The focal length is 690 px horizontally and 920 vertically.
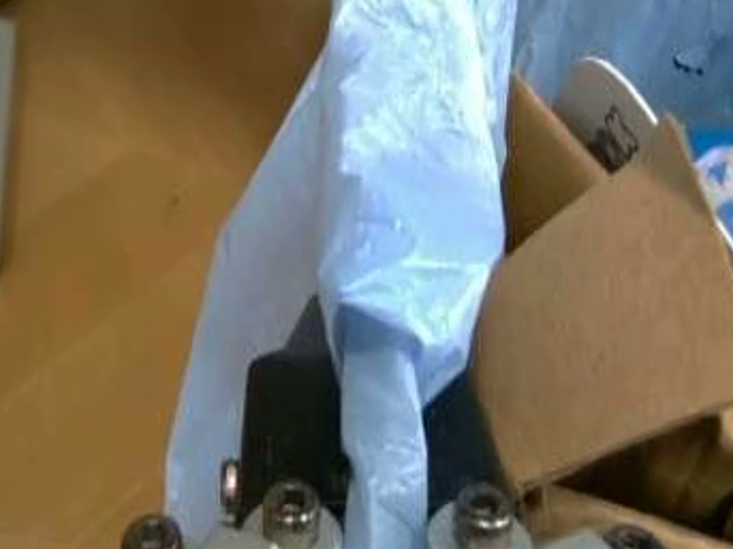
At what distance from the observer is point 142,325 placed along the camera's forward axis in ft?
2.545

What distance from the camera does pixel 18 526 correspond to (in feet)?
2.104

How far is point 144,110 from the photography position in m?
0.890

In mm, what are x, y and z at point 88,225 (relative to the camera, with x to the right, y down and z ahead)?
(-330, -44, 796)

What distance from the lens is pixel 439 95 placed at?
0.341 feet

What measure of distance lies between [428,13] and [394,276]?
0.035 m

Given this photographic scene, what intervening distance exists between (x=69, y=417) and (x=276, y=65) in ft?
1.629

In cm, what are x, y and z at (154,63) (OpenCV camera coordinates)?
(-28.7, -21.3, 92.5)

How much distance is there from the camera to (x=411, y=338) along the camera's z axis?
3.62 inches

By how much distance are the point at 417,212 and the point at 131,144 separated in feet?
2.735

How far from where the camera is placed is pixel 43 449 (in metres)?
0.679

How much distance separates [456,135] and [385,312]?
2.3 centimetres

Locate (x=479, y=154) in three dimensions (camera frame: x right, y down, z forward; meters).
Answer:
(0.016, -0.013, 0.103)

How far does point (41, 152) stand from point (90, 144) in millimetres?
60

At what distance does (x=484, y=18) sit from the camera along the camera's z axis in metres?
0.119

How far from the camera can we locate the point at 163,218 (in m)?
0.840

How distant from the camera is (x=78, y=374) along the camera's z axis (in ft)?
2.372
